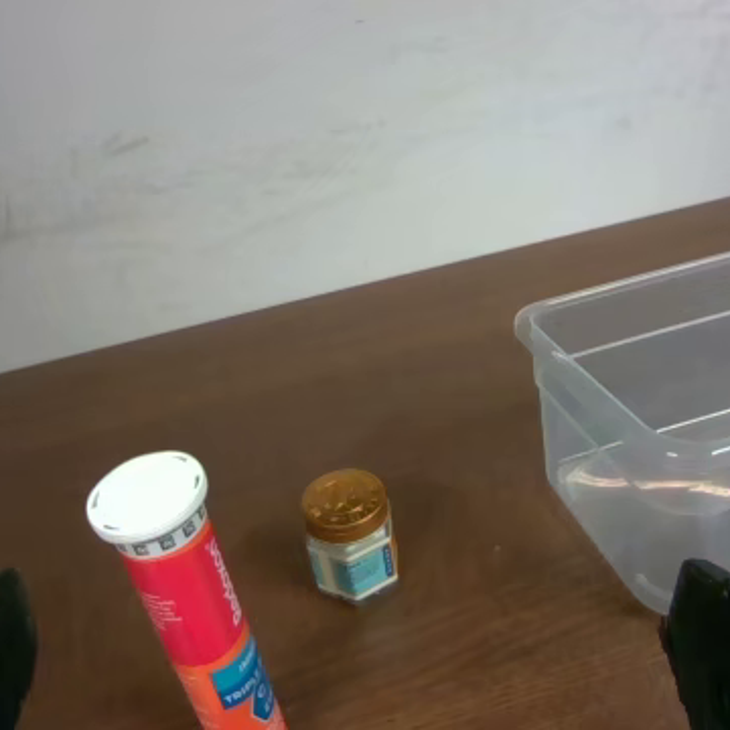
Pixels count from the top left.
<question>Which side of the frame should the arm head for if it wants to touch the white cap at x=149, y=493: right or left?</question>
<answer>left</answer>
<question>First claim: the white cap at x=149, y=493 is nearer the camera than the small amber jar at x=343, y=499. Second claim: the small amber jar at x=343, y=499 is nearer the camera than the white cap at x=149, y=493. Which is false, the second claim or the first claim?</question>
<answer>the second claim</answer>
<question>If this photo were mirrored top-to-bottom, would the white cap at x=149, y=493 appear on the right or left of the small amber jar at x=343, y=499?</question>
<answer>left</answer>
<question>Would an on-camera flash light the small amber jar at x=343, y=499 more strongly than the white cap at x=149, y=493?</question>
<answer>no</answer>
